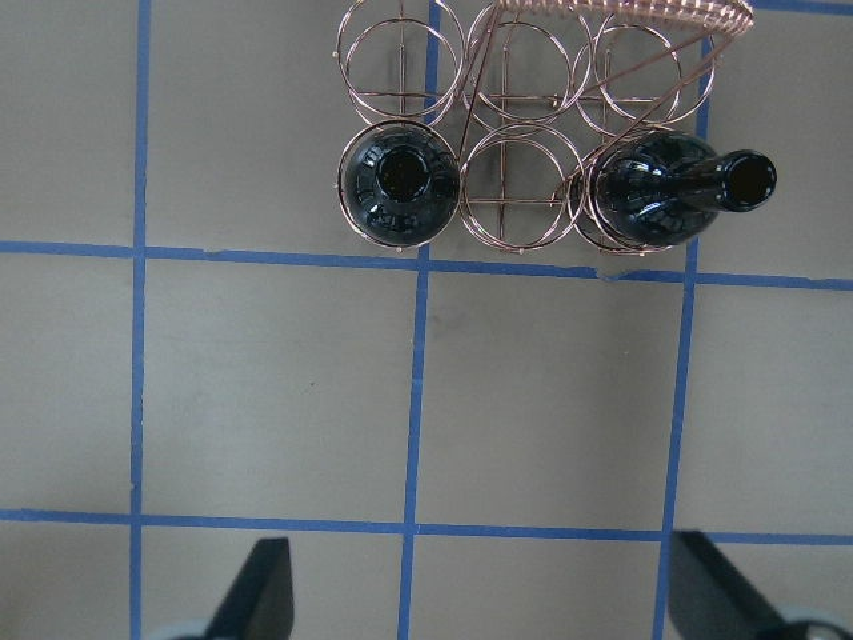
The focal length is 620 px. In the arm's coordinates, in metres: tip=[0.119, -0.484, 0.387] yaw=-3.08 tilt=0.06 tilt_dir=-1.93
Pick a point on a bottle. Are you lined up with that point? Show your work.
Bottle: at (661, 186)
Going straight down, the gripper lands at: (433, 370)
Offset right in the picture: about 0.128 m
Offset up in the picture: about 0.127 m
Picture right, in the arm's axes = (cos(yaw), sin(yaw)) = (cos(-3.08), sin(-3.08)) = (-0.998, -0.062)
Picture up, in the arm's axes = (-sin(yaw), cos(yaw)) = (0.062, -0.998)
Move = offset right * picture right + offset up * picture up = 0.128 * (-0.998, -0.062) + 0.127 * (0.062, -0.998) = (-0.120, -0.135) m
Target = tip + move = (0.119, -0.484) + (-0.120, -0.135) = (-0.001, -0.619) m
Length of the move = sqrt((-0.120)^2 + (-0.135)^2) = 0.181 m
Lined up (within 0.02 m)? 0.181 >= 0.02, so no
